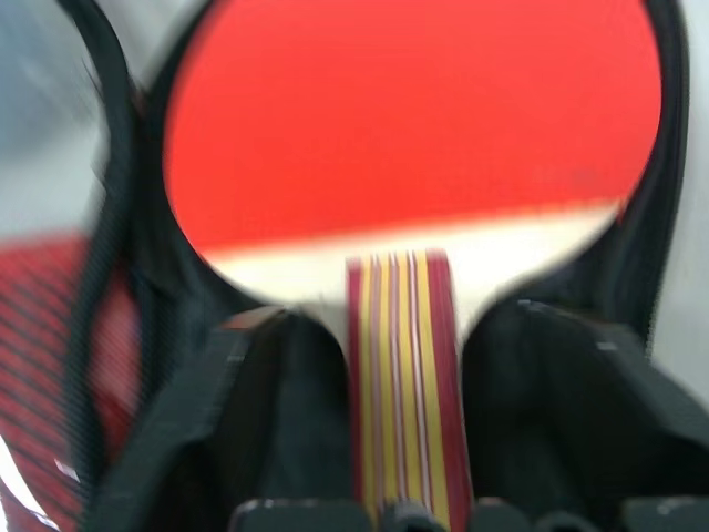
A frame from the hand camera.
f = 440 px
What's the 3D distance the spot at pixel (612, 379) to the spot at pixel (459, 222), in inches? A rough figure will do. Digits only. 2
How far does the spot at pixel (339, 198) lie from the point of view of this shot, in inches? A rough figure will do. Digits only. 5
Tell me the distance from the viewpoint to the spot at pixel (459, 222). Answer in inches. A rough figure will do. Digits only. 4
